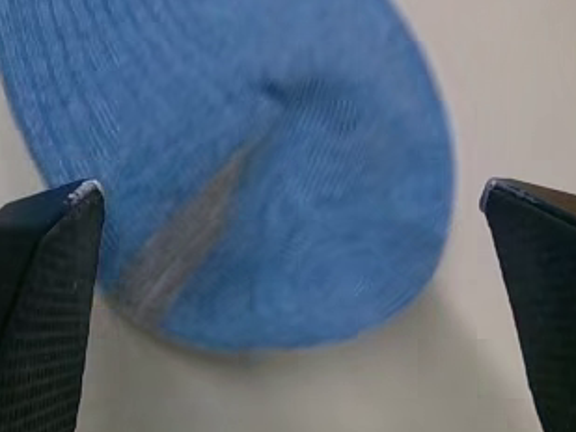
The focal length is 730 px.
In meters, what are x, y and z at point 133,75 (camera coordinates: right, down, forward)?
(-0.027, -0.025, 0.125)

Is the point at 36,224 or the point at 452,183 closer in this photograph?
the point at 36,224

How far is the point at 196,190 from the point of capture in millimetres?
124

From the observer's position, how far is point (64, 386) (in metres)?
0.083

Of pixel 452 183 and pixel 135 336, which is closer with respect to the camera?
pixel 135 336

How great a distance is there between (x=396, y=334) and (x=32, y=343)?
0.078m

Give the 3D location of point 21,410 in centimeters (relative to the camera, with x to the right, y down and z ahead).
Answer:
(-2.5, 1.8, 6.8)

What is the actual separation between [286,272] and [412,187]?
31 millimetres

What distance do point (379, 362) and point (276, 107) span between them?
1.91 inches

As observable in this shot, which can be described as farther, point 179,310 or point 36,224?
point 179,310

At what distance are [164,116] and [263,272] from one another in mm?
32

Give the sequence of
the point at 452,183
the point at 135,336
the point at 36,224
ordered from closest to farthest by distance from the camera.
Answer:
the point at 36,224
the point at 135,336
the point at 452,183

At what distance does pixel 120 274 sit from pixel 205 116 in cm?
3.1

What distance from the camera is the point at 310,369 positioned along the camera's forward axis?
12.8cm

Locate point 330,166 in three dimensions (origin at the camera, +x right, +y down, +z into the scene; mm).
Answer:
(8, -9, 135)

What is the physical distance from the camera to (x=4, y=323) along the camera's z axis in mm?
65

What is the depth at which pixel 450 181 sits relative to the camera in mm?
146

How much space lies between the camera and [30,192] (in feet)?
0.386

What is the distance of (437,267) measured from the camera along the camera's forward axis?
0.463ft

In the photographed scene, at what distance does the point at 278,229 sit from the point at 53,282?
0.056 meters

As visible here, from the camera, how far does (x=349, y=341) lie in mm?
132

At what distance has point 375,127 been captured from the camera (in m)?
0.140

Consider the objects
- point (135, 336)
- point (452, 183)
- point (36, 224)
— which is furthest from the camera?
point (452, 183)
